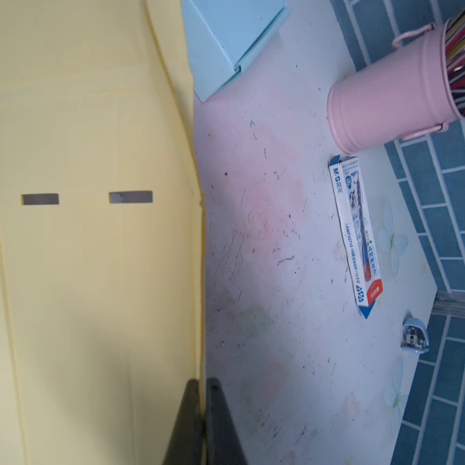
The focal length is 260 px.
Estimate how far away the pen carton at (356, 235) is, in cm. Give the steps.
Real size ≈ 19.3 cm
Edge pixels: (341, 156), (371, 307)
Apparent size = √((371 - 341)² + (307 - 156)²) = 154 px
Distance = focal length · real size / apparent size = 260 · 19.3 / 154 = 32.6 cm
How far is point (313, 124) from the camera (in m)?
0.33
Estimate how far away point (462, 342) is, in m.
0.53
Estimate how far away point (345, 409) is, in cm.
34.3
